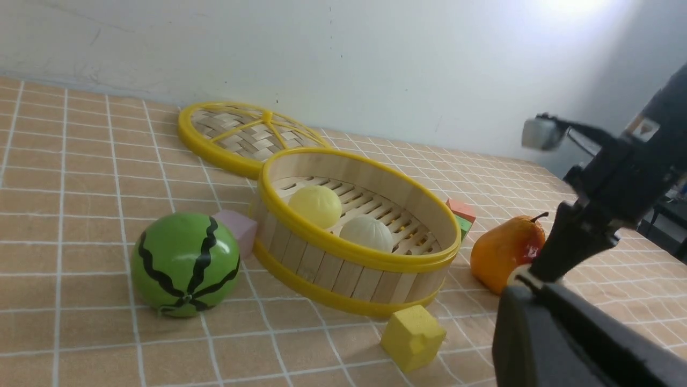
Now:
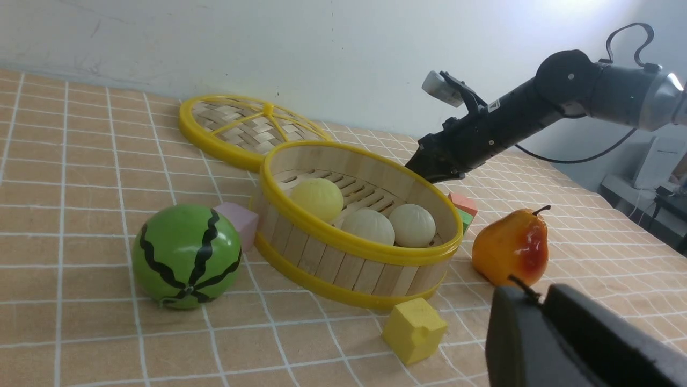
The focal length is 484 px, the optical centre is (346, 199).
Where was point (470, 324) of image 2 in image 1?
[469, 332]
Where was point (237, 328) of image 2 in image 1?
[235, 335]
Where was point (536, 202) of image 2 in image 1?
[534, 209]
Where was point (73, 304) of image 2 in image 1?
[72, 312]
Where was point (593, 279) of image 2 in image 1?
[591, 285]
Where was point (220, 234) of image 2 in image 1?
[218, 242]
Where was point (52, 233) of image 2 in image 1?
[51, 241]
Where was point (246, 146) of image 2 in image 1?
[245, 153]
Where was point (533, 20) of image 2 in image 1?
[530, 28]
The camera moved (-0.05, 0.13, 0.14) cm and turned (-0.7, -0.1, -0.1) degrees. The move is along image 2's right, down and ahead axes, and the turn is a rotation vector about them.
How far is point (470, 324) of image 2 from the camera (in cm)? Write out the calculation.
In image 1: (469, 332)
Lens distortion: small
Without the rotation = (469, 332) rotated by (0.7, 0.1, 0.1) degrees = (469, 326)
Shift in y = 326 - 324 = 2 px, too small to triangulate
Depth by eye: about 47.5 cm
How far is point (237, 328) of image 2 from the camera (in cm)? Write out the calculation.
In image 1: (235, 335)
Lens distortion: small
Without the rotation = (235, 335) rotated by (0.7, 0.1, 0.1) degrees = (236, 328)
Shift in x = 236 - 237 = -1 px, too small to triangulate
Depth by eye: about 37.0 cm
